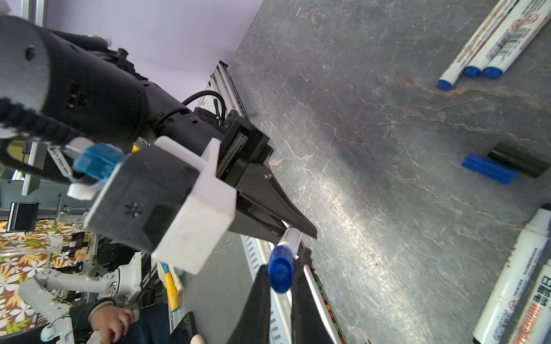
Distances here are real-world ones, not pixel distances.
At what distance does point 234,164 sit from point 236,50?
1.924 feet

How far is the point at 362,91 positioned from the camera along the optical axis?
28.0 cm

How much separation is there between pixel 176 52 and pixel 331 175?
570mm

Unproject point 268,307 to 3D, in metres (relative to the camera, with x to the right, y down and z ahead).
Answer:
(-0.004, 0.047, 0.069)

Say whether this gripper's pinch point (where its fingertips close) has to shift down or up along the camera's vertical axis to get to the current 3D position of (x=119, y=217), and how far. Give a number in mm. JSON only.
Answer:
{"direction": "up", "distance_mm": 33}

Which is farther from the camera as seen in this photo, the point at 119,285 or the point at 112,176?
the point at 119,285

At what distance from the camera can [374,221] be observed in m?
0.244

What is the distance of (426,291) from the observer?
20.1 centimetres

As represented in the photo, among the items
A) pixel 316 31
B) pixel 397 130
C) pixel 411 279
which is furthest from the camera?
pixel 316 31

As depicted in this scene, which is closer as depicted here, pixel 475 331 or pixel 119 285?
pixel 475 331

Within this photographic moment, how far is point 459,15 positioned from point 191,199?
320 mm

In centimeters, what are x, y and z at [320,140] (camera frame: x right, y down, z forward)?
(6.9, -3.8, 31.7)

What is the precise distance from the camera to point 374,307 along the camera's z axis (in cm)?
23.2

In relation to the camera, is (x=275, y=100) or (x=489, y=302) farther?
(x=275, y=100)

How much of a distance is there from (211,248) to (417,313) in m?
0.241

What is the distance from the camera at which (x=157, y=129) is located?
16.4cm

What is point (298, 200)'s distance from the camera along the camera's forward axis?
0.331 metres

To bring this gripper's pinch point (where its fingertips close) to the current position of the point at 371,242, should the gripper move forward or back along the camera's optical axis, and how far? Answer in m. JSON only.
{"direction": "forward", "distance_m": 0.149}

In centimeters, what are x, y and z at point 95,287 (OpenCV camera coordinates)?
(-69.6, 43.3, 73.3)

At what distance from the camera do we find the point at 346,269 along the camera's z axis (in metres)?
0.260

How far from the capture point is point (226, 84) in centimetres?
57.1

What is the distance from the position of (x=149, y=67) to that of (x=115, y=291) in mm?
795

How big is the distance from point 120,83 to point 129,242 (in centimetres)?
10.7

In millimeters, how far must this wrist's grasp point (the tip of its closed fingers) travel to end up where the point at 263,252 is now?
298

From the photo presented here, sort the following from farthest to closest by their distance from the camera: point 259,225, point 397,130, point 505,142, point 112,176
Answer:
point 397,130, point 505,142, point 259,225, point 112,176

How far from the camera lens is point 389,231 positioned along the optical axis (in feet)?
0.762

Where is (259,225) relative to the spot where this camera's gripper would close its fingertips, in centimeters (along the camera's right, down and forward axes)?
(-1.4, -0.6, 5.8)
